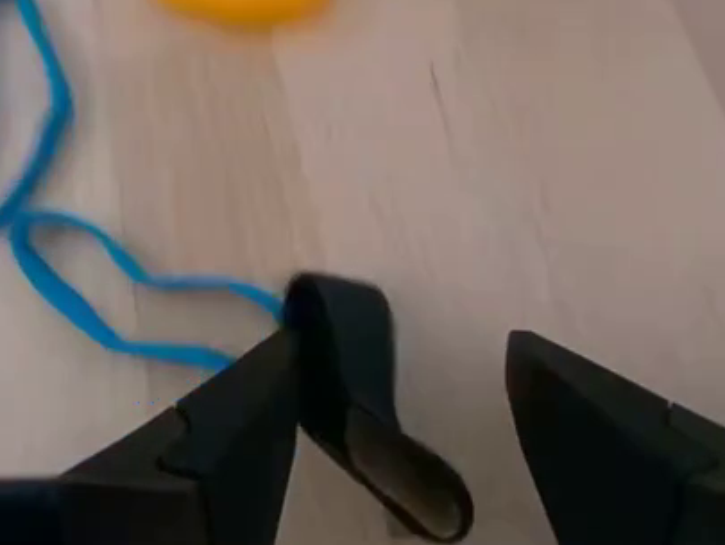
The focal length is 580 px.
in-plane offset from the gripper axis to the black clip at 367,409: left by 0.8 centimetres and down by 0.9 centimetres
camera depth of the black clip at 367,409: 11.0 centimetres
